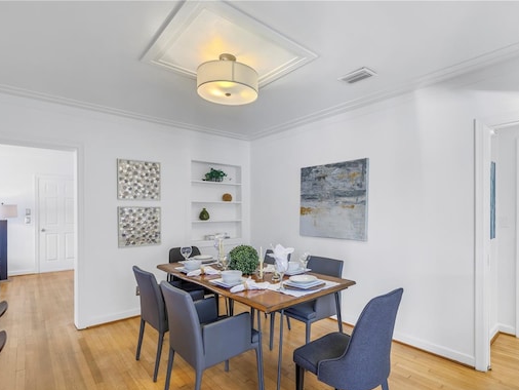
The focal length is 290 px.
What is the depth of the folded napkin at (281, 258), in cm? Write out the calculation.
Edge pixels: (292, 247), (282, 269)
Real size ~ 17.9 cm
Size in the image = sqrt((292 - 282)**2 + (269 - 247)**2) = 24 px
Depth = focal length * real size / size in the image = 290 * 17.9 / 24 = 216.3 cm
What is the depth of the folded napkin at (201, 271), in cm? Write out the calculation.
Edge pixels: (186, 273), (220, 271)
Real size ~ 29.6 cm
Size in the image = sqrt((220 - 186)**2 + (273 - 271)**2) = 34 px
Depth = focal length * real size / size in the image = 290 * 29.6 / 34 = 252.5 cm
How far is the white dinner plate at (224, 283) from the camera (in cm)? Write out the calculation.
Edge pixels: (208, 280), (241, 284)
Real size ~ 24.4 cm
Size in the image = sqrt((241 - 208)**2 + (284 - 280)**2) = 33 px
Depth = focal length * real size / size in the image = 290 * 24.4 / 33 = 214.4 cm
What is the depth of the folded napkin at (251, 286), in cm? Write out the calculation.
Edge pixels: (230, 288), (269, 284)
Real size ~ 27.8 cm
Size in the image = sqrt((269 - 230)**2 + (288 - 284)**2) = 39 px
Depth = focal length * real size / size in the image = 290 * 27.8 / 39 = 206.7 cm
